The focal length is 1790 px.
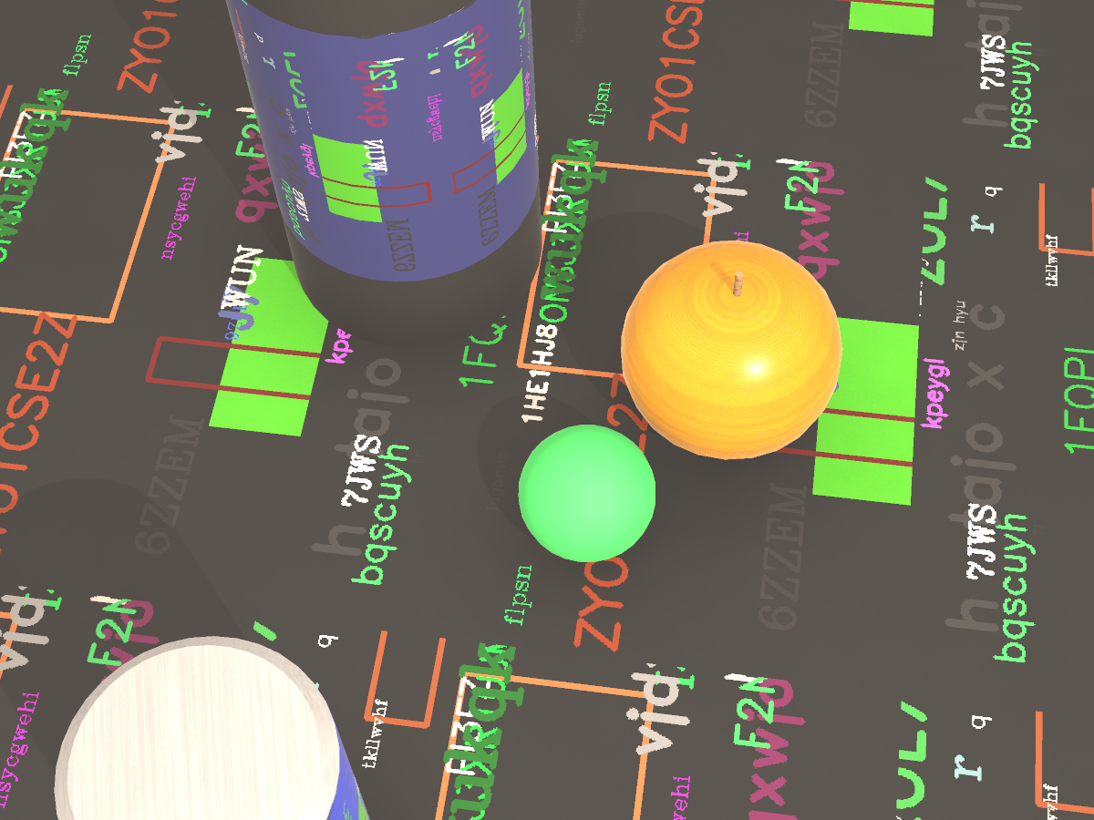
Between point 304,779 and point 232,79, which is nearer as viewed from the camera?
point 304,779

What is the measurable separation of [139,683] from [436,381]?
0.677ft

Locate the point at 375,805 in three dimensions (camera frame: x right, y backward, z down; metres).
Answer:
(-0.051, -0.530, 0.117)

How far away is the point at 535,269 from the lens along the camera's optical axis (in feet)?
2.046

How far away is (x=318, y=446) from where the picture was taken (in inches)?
23.32

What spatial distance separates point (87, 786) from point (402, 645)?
0.160 m

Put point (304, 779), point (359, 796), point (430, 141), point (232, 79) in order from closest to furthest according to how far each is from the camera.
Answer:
point (304, 779) < point (359, 796) < point (430, 141) < point (232, 79)

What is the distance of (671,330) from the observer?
1.779 ft

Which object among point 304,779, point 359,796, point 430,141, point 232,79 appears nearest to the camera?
point 304,779

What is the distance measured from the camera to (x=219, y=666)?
42.2cm

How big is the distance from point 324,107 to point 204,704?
0.179m

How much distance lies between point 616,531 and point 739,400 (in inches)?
2.14

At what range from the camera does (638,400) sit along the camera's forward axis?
56.1 centimetres

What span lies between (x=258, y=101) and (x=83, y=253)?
0.135 metres

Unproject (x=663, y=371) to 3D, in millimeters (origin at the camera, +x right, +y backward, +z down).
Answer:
(35, -544, -12)

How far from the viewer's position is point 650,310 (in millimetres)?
551

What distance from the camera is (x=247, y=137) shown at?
2.165 feet

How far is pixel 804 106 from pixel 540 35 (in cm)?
10.4

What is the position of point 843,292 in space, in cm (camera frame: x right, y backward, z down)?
(10.2, -61.8, -4.1)

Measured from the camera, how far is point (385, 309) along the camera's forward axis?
592mm

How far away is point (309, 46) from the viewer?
485mm

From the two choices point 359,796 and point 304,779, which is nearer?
point 304,779
